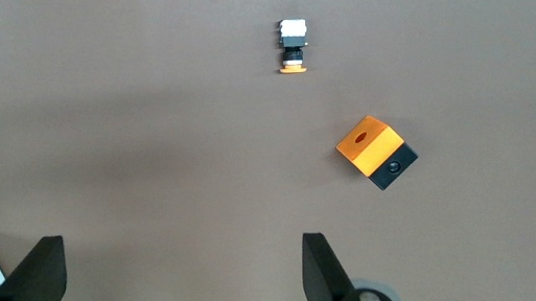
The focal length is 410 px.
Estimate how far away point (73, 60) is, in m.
0.604
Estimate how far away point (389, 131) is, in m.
0.552
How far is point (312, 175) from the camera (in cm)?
64.0
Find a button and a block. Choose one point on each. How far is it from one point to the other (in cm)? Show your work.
Button: at (294, 46), depth ~ 58.0 cm
Block: at (375, 153), depth ~ 55.7 cm
Difference across the image ~ 18.5 cm
Depth difference = 58.0 - 55.7 = 2.3 cm
Distance = sqrt(difference across the image**2 + depth difference**2) = sqrt(18.5**2 + 2.3**2) = 18.6 cm
